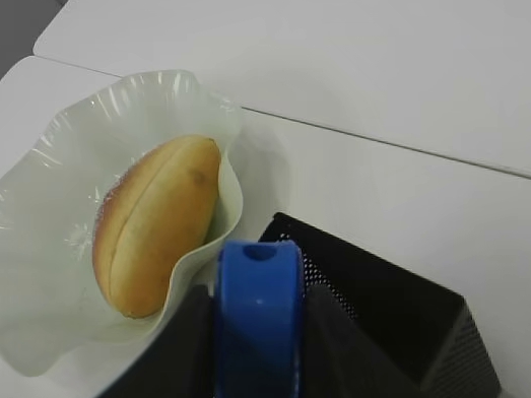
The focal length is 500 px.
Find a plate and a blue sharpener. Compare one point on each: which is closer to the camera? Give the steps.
Plate: pixel (38, 305), depth ~ 34.5 cm
Blue sharpener: pixel (259, 287), depth ~ 10.5 cm
Compare the depths: 10.5 < 34.5
Answer: blue sharpener
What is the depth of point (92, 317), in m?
0.340
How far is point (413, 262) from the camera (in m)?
0.263
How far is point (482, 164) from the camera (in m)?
0.272
